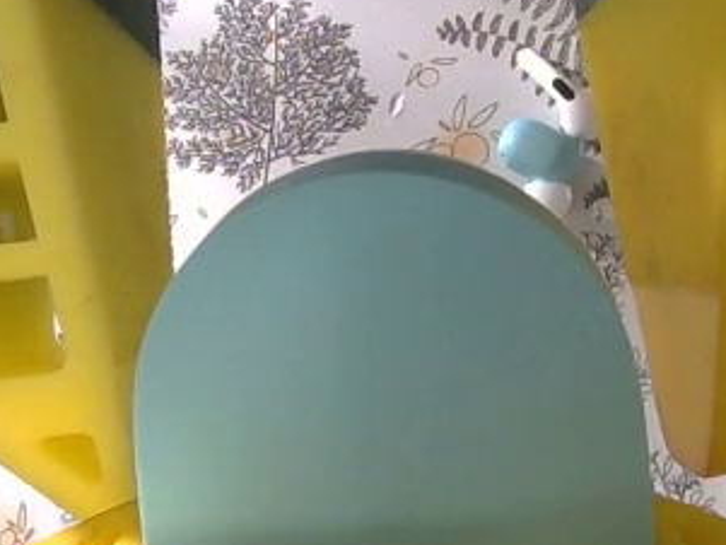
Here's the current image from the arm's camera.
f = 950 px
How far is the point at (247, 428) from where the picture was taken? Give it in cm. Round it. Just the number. 7
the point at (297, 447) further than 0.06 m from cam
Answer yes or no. Yes.
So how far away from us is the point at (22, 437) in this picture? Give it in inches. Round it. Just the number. 4
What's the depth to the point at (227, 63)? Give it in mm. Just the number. 271
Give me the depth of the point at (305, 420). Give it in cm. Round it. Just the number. 7
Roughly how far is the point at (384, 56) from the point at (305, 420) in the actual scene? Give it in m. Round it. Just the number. 0.21
